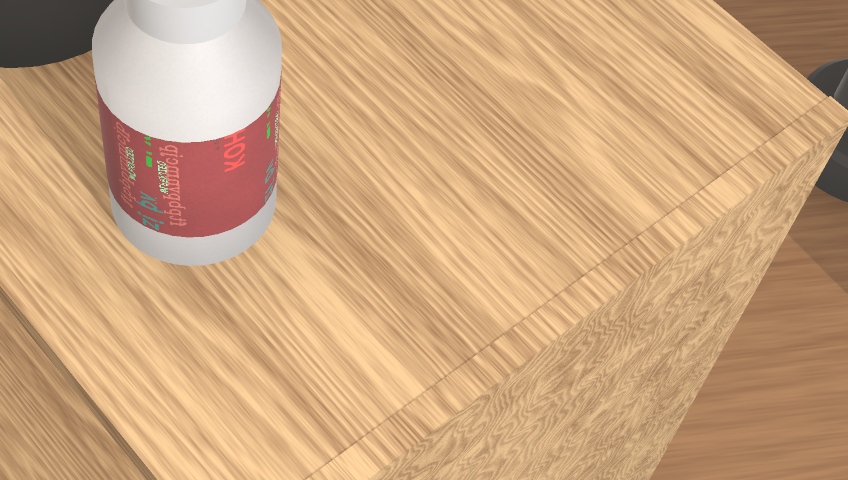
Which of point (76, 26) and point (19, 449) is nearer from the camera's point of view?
point (76, 26)

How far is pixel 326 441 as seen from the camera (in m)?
0.398

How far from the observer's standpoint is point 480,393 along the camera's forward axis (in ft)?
1.346

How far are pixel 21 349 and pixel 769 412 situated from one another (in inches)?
15.23

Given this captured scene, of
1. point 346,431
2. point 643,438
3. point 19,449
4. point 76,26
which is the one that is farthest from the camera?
point 19,449

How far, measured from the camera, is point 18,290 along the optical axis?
0.414 metres

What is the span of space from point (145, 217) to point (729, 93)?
0.197 metres

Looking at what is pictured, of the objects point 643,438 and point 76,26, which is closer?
point 76,26

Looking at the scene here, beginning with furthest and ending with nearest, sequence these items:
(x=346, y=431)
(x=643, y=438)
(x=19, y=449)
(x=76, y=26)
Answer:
(x=19, y=449)
(x=643, y=438)
(x=76, y=26)
(x=346, y=431)

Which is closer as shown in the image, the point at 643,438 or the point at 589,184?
the point at 589,184

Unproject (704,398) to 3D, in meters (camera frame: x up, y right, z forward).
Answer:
(-0.083, 0.148, 0.774)

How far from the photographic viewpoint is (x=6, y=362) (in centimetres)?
73.1

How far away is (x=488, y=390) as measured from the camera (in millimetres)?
413

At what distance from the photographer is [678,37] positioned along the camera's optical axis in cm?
49.3

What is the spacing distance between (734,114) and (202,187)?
18.3cm

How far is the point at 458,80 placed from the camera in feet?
1.551

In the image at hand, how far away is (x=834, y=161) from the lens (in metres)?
0.833

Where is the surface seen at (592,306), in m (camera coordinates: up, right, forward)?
(-0.019, 0.049, 0.430)

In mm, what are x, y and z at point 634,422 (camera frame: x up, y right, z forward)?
(-73, 85, 592)

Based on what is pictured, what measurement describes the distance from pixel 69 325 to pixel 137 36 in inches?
3.65

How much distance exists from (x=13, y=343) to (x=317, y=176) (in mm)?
347

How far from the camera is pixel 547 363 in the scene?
0.436 m

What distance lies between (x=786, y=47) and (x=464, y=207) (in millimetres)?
532
